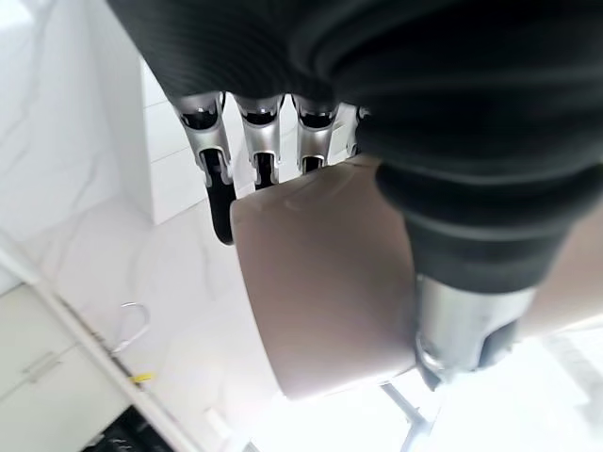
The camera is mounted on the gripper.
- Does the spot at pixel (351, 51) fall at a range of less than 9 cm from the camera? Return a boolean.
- true
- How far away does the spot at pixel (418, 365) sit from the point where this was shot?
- about 9.1 cm
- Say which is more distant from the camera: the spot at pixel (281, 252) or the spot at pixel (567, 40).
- the spot at pixel (281, 252)
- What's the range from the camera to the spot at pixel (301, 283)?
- about 9.1 cm
